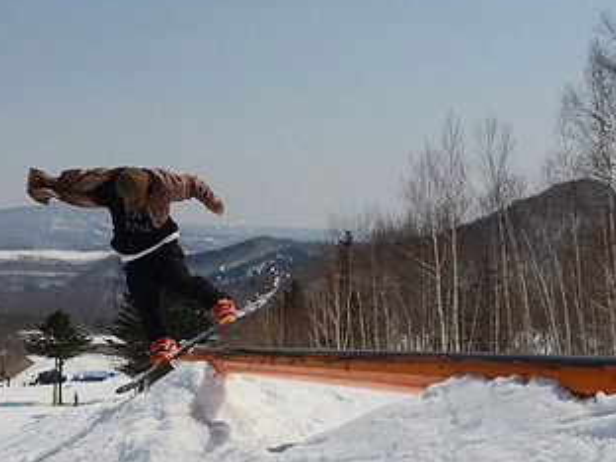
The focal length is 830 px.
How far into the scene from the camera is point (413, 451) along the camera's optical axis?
3.81 metres

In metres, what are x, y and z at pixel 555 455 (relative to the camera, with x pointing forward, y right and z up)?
(3.25, 0.96, -0.87)

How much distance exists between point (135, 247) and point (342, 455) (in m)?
3.56

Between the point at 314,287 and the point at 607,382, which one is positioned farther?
the point at 314,287

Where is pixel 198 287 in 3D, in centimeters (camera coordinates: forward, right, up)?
(716, -95, -49)

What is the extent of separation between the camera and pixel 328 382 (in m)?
5.88

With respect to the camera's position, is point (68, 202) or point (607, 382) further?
point (68, 202)

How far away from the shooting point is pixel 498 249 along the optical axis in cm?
3135

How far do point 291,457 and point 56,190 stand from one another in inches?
148

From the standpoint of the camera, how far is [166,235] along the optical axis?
728 centimetres

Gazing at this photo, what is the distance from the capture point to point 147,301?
7.21m

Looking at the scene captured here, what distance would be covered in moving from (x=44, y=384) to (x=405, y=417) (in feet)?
222

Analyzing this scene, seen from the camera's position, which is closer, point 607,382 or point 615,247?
point 607,382

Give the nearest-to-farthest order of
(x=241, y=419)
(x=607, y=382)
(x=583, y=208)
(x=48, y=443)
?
(x=607, y=382)
(x=241, y=419)
(x=48, y=443)
(x=583, y=208)

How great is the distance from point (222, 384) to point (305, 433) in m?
1.06

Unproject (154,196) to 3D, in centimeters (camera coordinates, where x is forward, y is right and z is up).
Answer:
(720, -134, 29)

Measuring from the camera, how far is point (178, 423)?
20.0 feet

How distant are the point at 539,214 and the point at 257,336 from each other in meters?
11.9

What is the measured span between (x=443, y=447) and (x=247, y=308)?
4066 mm

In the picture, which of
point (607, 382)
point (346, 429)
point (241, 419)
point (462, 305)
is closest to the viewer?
point (607, 382)

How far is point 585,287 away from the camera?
30.7 meters

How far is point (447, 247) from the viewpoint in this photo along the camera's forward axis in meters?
29.9

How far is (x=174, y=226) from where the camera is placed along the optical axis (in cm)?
742
